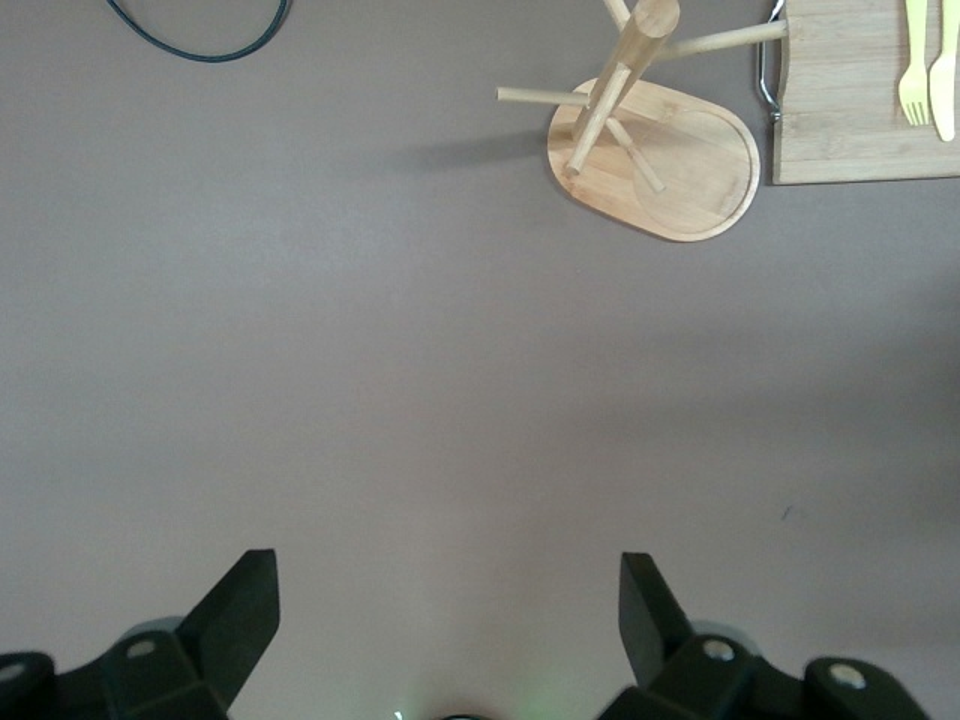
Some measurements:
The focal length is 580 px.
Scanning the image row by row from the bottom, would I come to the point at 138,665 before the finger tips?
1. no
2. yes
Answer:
2
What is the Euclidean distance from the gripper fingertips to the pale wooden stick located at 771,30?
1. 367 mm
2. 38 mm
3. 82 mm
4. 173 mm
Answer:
1
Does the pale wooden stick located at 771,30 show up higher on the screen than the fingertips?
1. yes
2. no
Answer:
1
